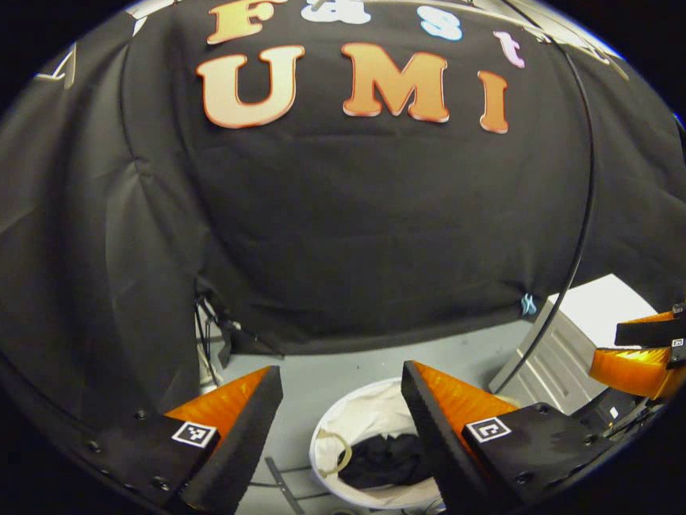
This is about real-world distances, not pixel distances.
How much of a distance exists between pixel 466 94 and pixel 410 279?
0.84 metres

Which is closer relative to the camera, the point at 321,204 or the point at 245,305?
the point at 321,204

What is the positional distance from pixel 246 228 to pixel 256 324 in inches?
19.30

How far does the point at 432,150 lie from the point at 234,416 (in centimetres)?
87.3

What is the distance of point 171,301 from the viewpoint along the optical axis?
71.2 cm

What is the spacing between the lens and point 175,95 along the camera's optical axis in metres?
0.51

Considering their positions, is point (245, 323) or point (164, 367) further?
point (245, 323)

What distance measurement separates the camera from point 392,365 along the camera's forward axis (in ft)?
3.34

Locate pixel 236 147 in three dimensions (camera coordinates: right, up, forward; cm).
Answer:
(-31.7, 37.6, 64.7)

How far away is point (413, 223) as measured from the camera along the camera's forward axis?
2.813 feet

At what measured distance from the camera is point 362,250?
88.9 centimetres

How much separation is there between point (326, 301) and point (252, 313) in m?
0.32

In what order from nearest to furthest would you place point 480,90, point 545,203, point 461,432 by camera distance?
point 461,432 < point 480,90 < point 545,203

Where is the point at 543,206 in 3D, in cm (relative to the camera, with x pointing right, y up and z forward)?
(86.6, 24.7, 82.0)

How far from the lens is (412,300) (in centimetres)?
103.6

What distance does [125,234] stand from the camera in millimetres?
546

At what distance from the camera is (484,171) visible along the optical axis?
2.517ft

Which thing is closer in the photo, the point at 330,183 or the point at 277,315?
the point at 330,183

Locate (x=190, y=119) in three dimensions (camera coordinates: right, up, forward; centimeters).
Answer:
(-47.3, 49.2, 57.5)

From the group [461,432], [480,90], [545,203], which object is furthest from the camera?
[545,203]

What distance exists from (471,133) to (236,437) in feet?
3.22

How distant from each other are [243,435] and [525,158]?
3.651 ft

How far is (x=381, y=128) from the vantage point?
678 mm
